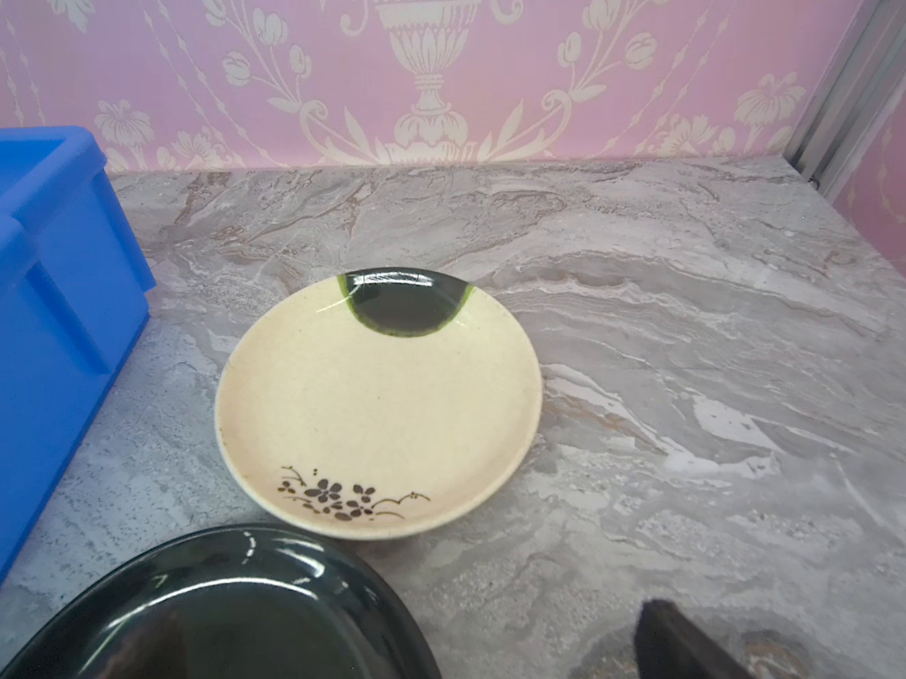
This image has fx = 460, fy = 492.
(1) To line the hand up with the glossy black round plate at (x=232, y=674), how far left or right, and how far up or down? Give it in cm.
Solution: left: 5.8 centimetres and down: 6.5 centimetres
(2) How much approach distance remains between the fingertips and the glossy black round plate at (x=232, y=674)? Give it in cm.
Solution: around 3.1 centimetres
